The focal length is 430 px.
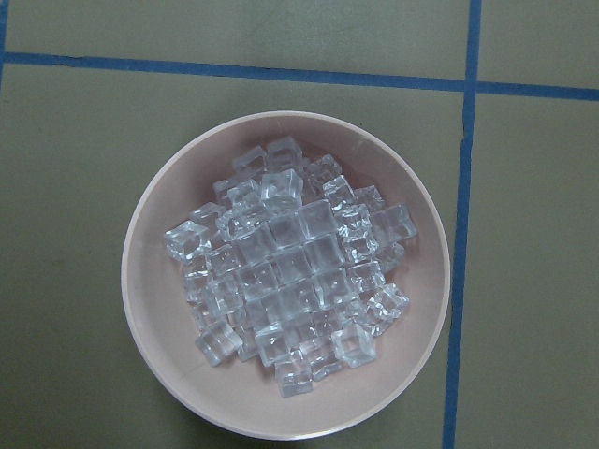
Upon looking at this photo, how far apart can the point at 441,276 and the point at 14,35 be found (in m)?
0.40

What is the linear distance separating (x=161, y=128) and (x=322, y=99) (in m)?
0.14

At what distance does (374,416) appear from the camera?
1.175 ft

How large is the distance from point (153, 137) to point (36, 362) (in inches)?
8.41

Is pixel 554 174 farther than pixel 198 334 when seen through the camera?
Yes

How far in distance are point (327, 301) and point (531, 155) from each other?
0.21m

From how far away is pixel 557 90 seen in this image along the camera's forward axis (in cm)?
36.3

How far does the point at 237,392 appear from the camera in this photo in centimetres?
30.3

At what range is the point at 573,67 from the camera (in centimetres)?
36.3

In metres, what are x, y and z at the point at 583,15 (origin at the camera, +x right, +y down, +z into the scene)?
(0.240, -0.176, 0.364)

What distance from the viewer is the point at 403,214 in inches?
11.70

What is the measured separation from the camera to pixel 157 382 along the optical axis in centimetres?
36.1

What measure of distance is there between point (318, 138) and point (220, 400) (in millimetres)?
187

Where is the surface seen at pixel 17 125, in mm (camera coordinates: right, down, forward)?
(-242, -83, 368)

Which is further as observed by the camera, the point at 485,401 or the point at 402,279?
the point at 485,401

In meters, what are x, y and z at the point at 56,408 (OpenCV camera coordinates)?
(-0.204, 0.155, 0.361)

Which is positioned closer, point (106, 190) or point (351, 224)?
point (351, 224)

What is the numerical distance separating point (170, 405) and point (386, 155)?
268 millimetres

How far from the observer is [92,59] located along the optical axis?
0.37 m

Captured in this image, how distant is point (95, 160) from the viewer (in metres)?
0.37

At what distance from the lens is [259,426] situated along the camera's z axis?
0.892 feet
